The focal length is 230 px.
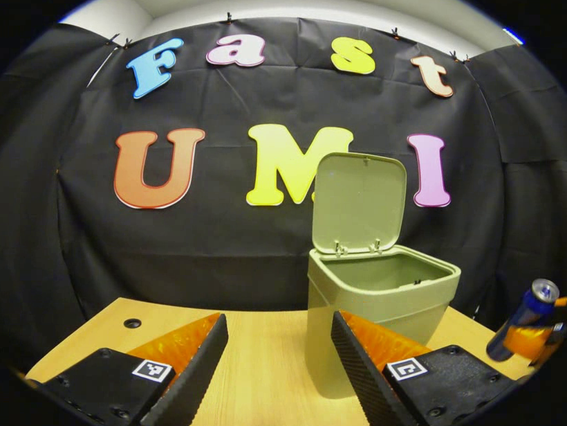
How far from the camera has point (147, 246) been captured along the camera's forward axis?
54.8cm

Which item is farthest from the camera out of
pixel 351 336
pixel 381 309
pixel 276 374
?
pixel 276 374

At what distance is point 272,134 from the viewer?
63.9cm

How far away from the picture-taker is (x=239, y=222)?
0.609 metres

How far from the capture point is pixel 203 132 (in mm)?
600

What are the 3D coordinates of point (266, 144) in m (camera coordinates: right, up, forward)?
(-0.050, 0.234, 0.635)

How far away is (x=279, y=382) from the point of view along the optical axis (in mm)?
289

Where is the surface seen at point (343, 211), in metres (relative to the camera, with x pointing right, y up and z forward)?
(0.100, 0.003, 0.359)

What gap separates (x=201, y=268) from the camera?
0.580 meters

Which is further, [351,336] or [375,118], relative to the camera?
[375,118]

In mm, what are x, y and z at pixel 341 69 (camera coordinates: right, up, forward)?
(226, 648, 681)

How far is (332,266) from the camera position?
35.2 cm

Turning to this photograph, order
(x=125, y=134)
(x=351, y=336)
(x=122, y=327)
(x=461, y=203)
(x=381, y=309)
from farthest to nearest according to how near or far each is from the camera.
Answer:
1. (x=461, y=203)
2. (x=125, y=134)
3. (x=122, y=327)
4. (x=381, y=309)
5. (x=351, y=336)

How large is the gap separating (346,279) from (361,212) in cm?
13.5

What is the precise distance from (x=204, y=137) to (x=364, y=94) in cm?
62.4

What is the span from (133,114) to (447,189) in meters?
1.144

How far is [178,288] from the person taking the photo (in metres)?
0.565

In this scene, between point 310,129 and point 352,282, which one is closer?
point 352,282

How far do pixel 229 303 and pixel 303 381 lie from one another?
0.366 m

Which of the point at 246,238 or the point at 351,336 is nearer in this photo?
the point at 351,336

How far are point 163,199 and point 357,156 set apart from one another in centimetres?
51.9

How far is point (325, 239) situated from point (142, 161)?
57.8cm

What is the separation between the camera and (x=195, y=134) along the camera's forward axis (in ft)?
1.946
